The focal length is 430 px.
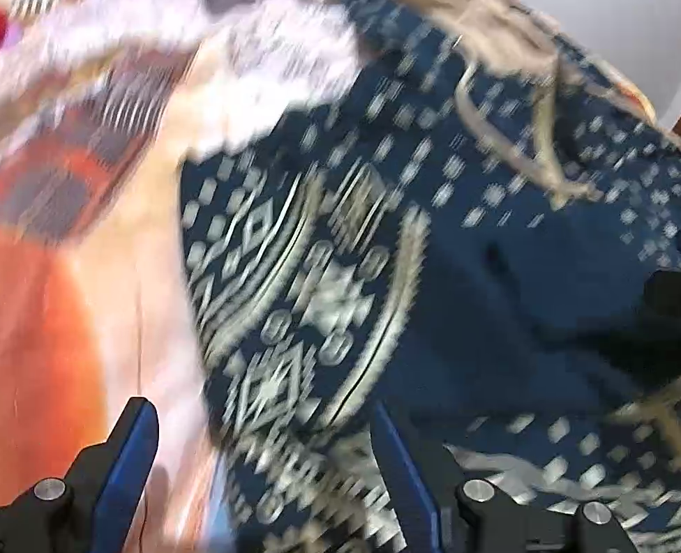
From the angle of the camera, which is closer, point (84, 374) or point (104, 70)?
point (84, 374)

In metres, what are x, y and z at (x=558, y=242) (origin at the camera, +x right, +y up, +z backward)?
(0.143, 0.023, -0.253)

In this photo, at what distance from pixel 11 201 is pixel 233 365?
0.13m

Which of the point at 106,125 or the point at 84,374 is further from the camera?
the point at 106,125

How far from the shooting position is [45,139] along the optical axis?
0.587 feet

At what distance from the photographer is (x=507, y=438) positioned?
6.20 inches

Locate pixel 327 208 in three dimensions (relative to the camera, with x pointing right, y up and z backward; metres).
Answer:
(-0.007, 0.037, -0.231)

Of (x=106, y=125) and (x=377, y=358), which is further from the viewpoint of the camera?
(x=106, y=125)

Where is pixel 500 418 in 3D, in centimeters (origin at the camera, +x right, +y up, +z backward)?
(6.9, -5.8, -16.5)

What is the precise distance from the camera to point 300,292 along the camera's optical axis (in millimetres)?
207

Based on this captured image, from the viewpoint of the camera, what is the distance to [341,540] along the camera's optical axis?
0.464ft

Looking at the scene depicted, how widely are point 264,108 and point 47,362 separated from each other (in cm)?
22.3

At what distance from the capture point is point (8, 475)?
116 millimetres

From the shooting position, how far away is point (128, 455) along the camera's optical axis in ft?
0.27

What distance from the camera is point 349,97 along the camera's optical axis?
27.2cm

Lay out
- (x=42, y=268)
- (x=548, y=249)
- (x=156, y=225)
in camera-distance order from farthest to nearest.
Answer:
(x=548, y=249) > (x=156, y=225) > (x=42, y=268)

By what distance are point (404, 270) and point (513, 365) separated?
6.9 cm

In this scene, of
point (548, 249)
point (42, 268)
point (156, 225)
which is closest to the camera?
point (42, 268)

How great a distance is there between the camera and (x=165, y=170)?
0.761 feet

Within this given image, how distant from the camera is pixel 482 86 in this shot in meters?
0.28

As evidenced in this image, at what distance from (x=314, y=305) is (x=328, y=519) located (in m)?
0.10

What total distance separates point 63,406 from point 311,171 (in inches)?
7.73

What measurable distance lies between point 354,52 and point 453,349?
0.24m
